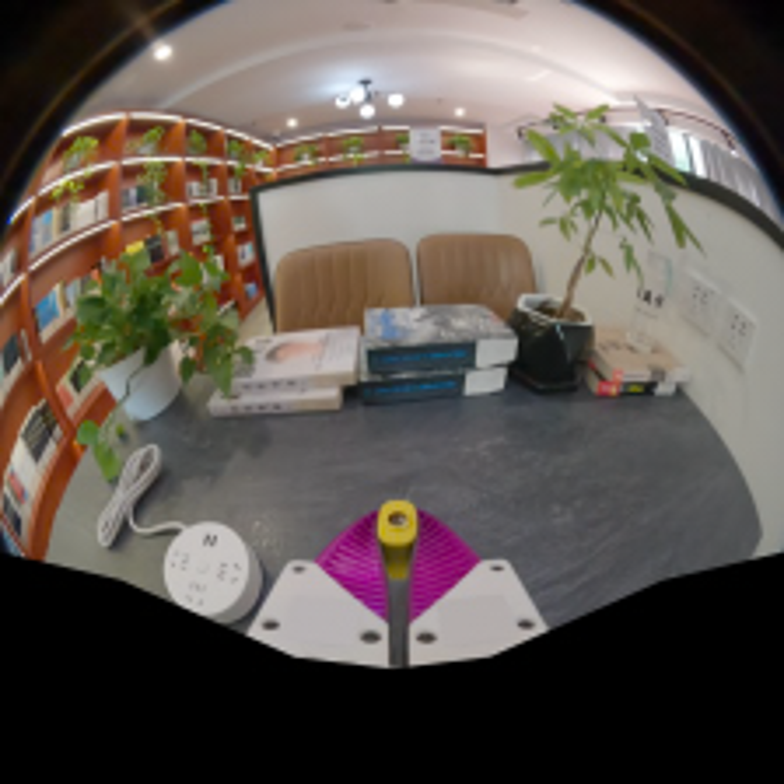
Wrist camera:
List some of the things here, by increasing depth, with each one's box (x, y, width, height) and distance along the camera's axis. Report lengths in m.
white round power strip: [164, 522, 98, 101], 0.192 m
black plant pot: [508, 294, 84, 98], 0.379 m
thick blue-grey book: [364, 304, 154, 70], 0.388 m
white book: [206, 388, 137, 28], 0.410 m
white plant pot: [98, 346, 84, 74], 0.414 m
white book: [231, 326, 129, 66], 0.439 m
brown leather chair: [273, 238, 143, 94], 0.836 m
brown leather chair: [416, 234, 120, 84], 0.934 m
green leafy plant: [448, 133, 24, 21], 3.262 m
green leafy plant: [294, 144, 24, 20], 3.382 m
green leafy plant: [343, 136, 21, 28], 3.417 m

